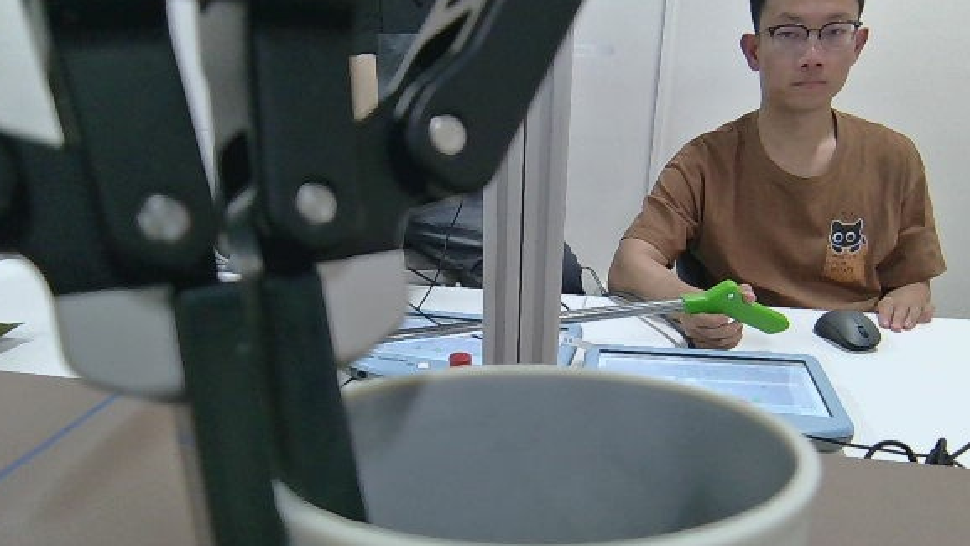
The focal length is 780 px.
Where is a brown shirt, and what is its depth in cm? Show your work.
Pixel: (841, 236)
Edge pixels: (644, 204), (931, 214)
Span in pixels = √((931 - 644)² + (214 - 204)²) = 287 px
Actual span ≈ 51.7 cm
Depth = focal length × actual span / span in pixels = 780 × 51.7 / 287 = 140.5 cm
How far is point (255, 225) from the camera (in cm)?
10.9
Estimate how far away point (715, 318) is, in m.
1.060
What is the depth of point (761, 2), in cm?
131.3
